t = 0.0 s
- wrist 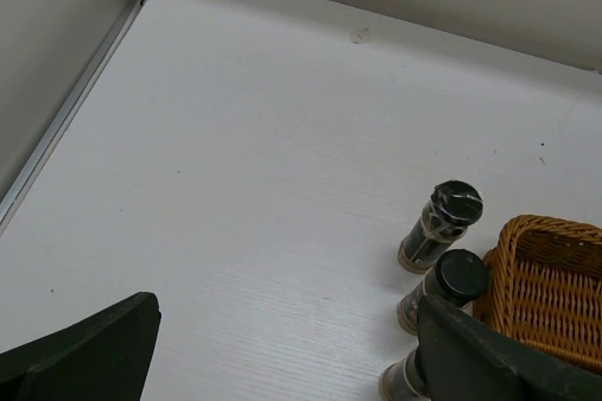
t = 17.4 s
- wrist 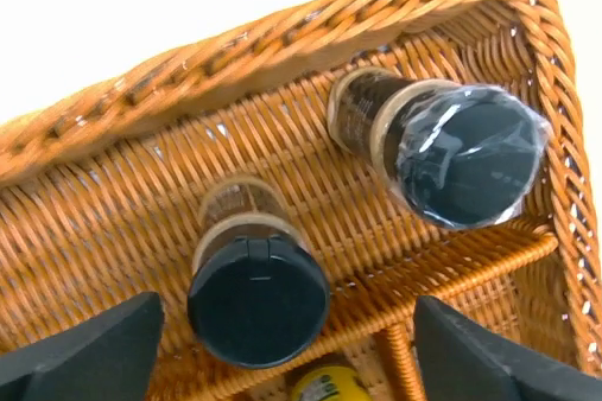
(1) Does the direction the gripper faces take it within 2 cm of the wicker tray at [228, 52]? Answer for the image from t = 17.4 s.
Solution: no
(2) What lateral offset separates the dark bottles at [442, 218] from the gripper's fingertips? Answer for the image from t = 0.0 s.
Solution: Looks like 11.4 cm to the right.
